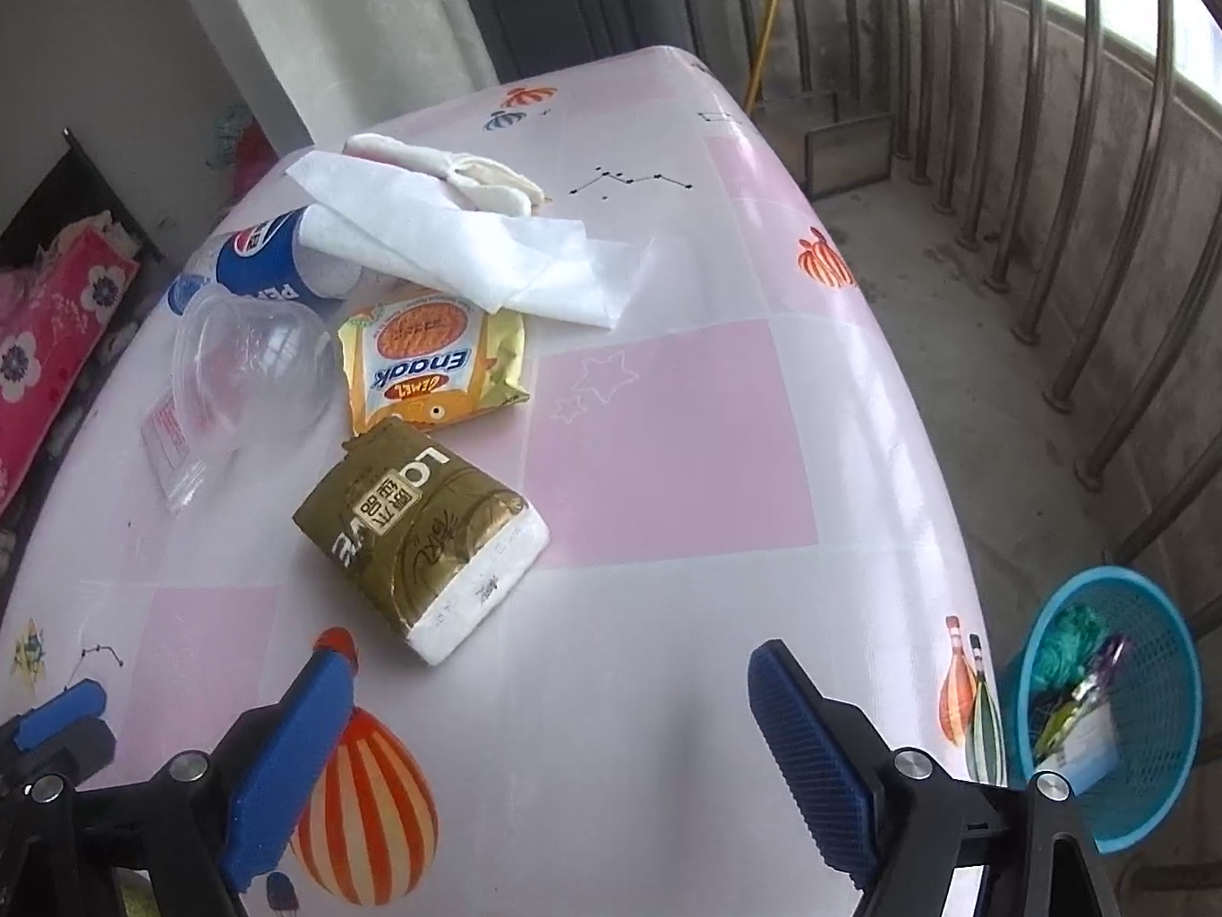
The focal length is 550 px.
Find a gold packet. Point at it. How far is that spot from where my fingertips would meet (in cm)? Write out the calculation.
Where the fingertips would meet: at (555, 666), depth ≈ 12.9 cm
Gold packet: at (436, 539), depth ≈ 15.5 cm
Ahead = object depth − fingertip depth = 15.5 − 12.9 = 2.6 cm
Right of the fingertips ≈ -3.4 cm
Down from the fingertips ≈ -2.9 cm
Total distance = √(ahead² + right² + down²) = √(2.6² + (-3.4)² + (-2.9)²) = 5.2 cm
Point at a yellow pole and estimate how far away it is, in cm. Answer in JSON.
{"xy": [749, 98], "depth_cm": 98.5}
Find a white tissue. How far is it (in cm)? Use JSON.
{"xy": [391, 220], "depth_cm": 21.6}
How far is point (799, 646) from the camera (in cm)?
14.1
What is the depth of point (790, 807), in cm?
12.0
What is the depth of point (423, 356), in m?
0.232
